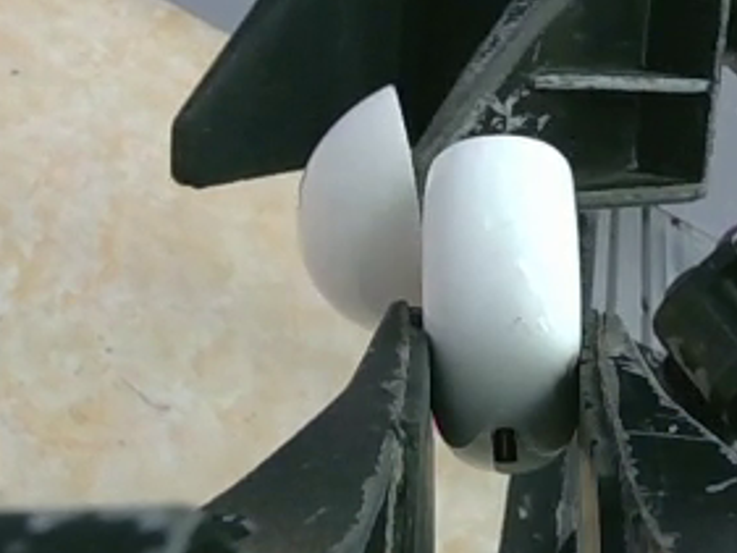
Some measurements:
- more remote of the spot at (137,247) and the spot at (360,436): spot at (137,247)
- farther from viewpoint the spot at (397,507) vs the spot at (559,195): spot at (559,195)
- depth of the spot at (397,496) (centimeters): 9
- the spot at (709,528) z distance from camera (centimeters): 7
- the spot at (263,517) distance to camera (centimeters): 8
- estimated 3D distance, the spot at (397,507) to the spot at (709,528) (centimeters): 3
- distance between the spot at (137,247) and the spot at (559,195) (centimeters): 47
